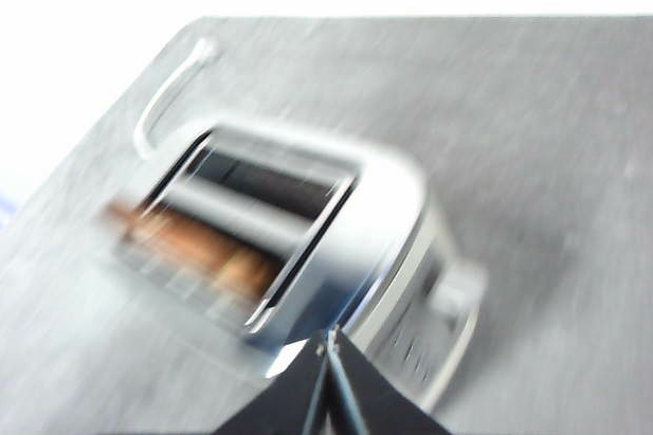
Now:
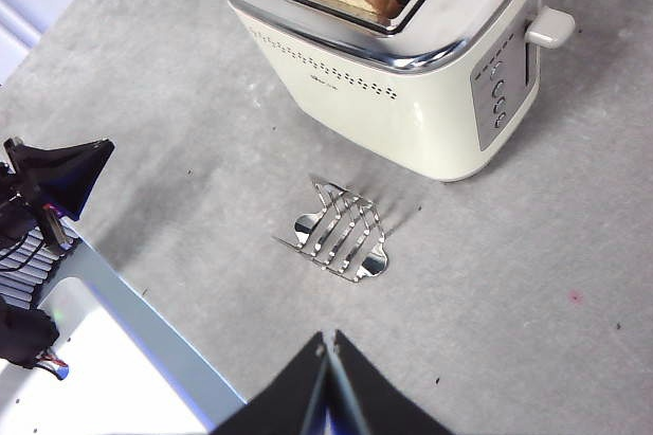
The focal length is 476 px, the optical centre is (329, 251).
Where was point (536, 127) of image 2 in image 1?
[485, 358]
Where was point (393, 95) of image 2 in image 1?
hidden
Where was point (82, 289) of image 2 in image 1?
out of view
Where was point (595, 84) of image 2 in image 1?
[547, 302]
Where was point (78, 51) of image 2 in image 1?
[20, 258]
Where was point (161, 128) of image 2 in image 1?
[83, 350]
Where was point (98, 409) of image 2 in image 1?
out of view
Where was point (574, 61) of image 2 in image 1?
[519, 273]
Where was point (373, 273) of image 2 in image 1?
out of view
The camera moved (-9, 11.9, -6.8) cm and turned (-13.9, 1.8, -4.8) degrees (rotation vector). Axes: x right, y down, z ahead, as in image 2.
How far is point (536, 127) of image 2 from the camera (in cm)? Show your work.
In image 1: (485, 358)
Lens distortion: small
Corrected for the turn = (485, 358) rotated by (13.9, -1.8, 4.8) degrees = (460, 252)
Shift in y = 252 - 127 = 125 px
Pixels from centre = 252 - 251 = 1 px
Depth = (focal length * move down - pixels from centre * move ahead) / shift = (476 * 11.9 - 1 * (-6.8)) / 125 = (5664.4 - (-6.8)) / 125 = 5671.2 / 125 = 45.4 cm
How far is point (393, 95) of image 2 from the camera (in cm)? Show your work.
In image 1: hidden, so can't triangulate
Depth by eye ≈ 35.3 cm
